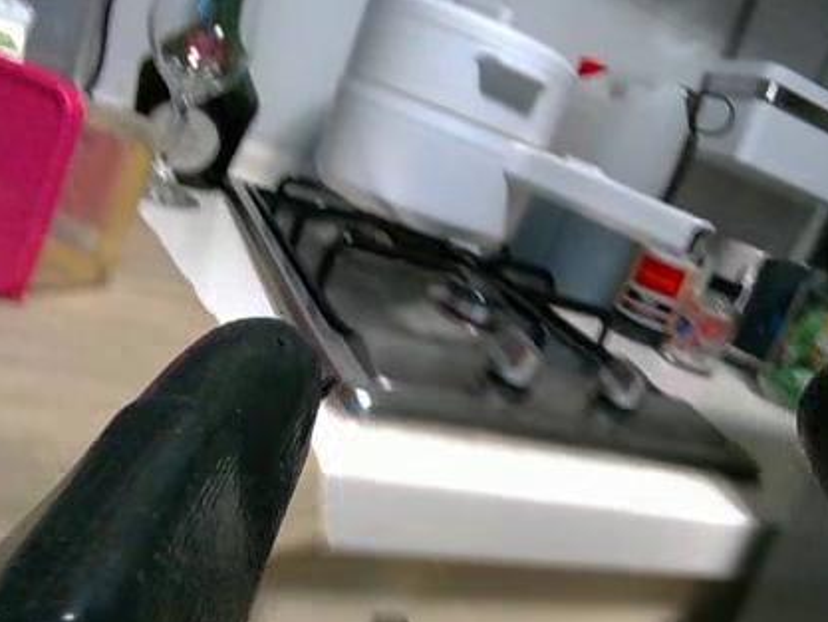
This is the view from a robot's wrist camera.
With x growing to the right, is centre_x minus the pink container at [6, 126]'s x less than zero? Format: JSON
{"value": "no"}
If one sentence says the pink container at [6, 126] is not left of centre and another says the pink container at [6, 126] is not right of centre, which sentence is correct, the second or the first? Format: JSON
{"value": "the second"}
